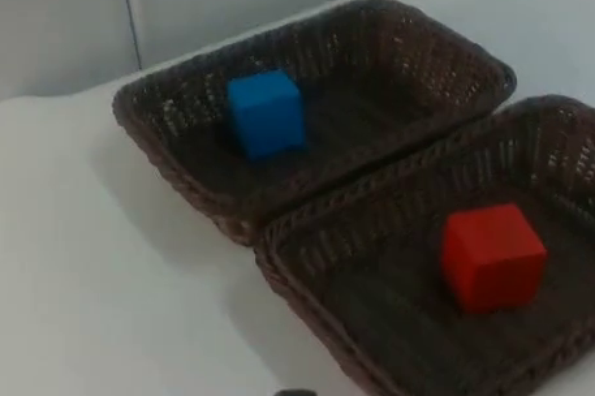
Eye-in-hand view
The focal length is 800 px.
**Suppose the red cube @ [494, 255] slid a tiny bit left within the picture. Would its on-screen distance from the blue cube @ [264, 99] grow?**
no

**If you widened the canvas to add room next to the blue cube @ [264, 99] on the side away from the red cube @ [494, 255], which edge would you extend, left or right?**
left

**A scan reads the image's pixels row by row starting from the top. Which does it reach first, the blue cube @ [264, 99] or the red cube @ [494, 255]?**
the blue cube

